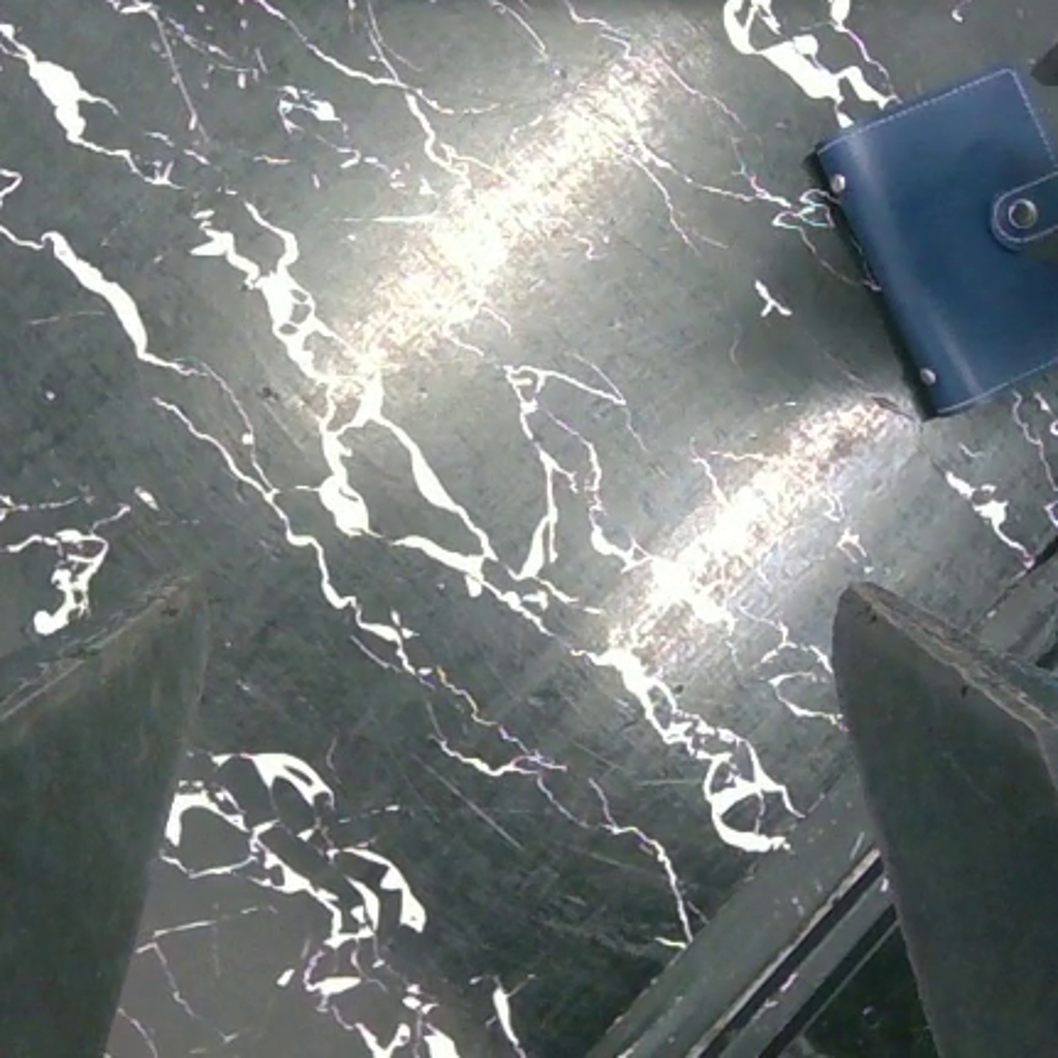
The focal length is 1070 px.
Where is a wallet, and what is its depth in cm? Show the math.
Position in the image: (951, 185)
Edges: (916, 99), (1041, 371)
Apparent size = √((1041 - 916)² + (371 - 99)²) = 299 px
Physical size ≈ 10.2 cm
Depth = focal length × physical size / apparent size = 1070 × 10.2 / 299 = 36.5 cm
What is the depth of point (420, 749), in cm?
34.8
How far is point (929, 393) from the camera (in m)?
0.369
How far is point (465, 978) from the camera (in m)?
0.347
